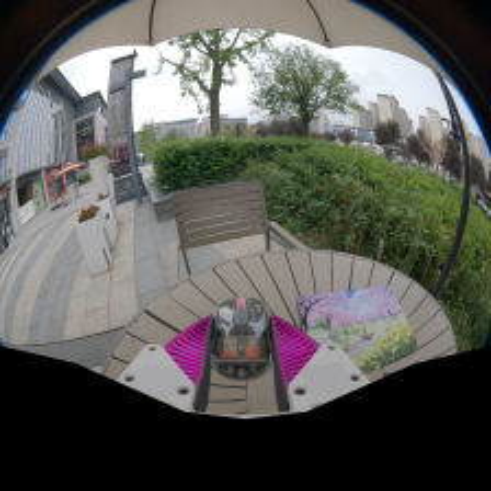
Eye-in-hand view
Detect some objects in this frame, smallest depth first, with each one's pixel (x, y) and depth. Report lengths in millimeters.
colorful floral placemat: [371, 325], 316 mm
brown slatted chair: [220, 213], 1008 mm
white planter: [93, 240], 1647 mm
white planter: [104, 204], 2344 mm
white planter: [97, 165], 3518 mm
green tree: [145, 136], 4047 mm

